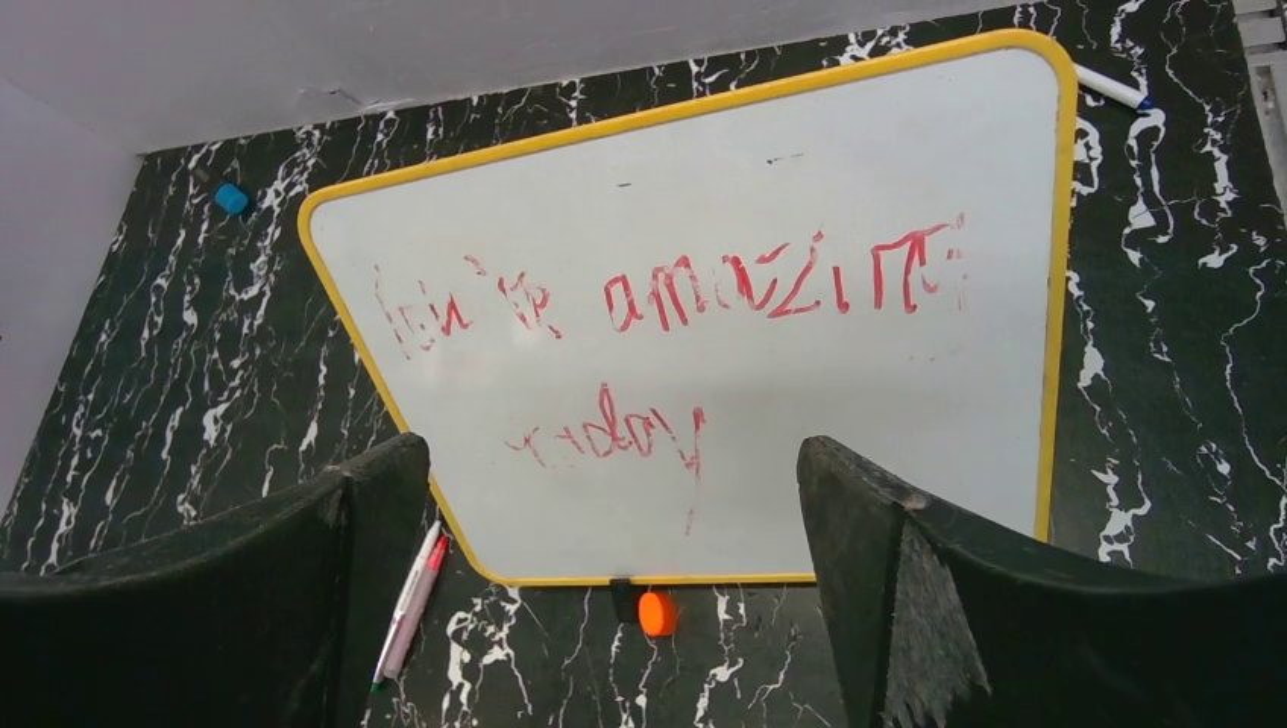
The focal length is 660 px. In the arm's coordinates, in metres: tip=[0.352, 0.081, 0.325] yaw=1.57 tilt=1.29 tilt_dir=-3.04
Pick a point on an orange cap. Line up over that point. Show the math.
Orange cap: at (659, 613)
Going straight down, the gripper lands at: (786, 571)
Error right in the picture ≈ -0.080 m
Error up in the picture ≈ -0.021 m
Picture right, in the arm's axes = (cos(yaw), sin(yaw)) = (cos(1.57), sin(1.57)) = (0.001, 1.000)
Picture up, in the arm's axes = (-sin(yaw), cos(yaw)) = (-1.000, 0.001)
Move = error right × picture right + error up × picture up = -0.080 × (0.001, 1.000) + (-0.021) × (-1.000, 0.001) = (0.021, -0.080) m
Target = tip + move = (0.352, 0.081) + (0.021, -0.080) = (0.373, 0.001) m
Length of the move = √(0.021² + (-0.080)²) = 0.083 m
Lined up to begin with (within 0.02 m)? 0.083 ≥ 0.02, so no
